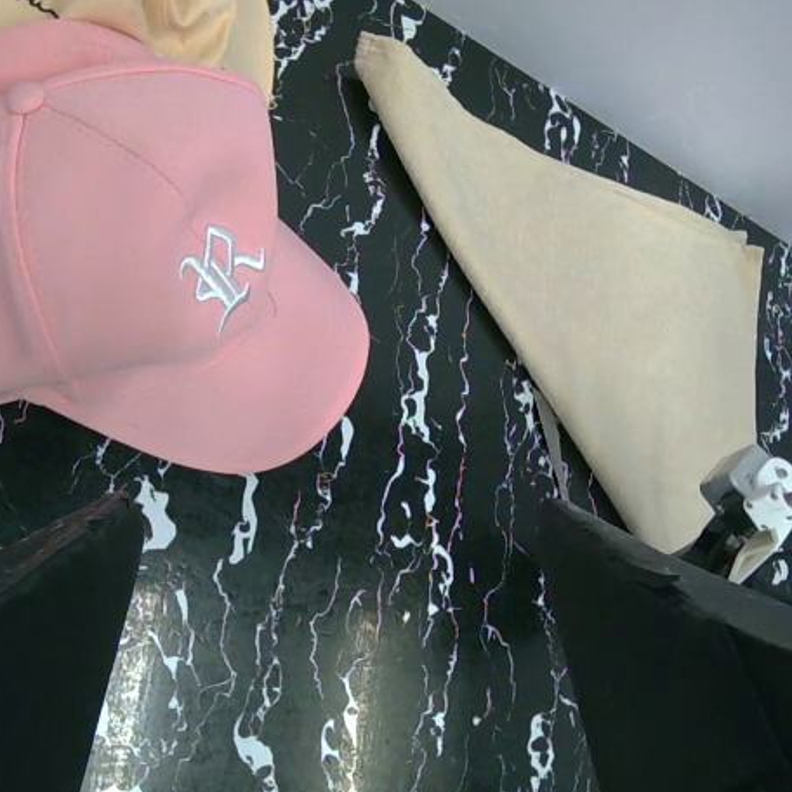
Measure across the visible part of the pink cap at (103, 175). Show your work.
True span ~ 16.8 cm
Opposite edges: (48, 407), (136, 42)
Span in pixels = sqrt((136 - 48)**2 + (407 - 42)**2) = 375 px
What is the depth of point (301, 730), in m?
0.39
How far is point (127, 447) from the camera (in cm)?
35.9
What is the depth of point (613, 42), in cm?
51.9
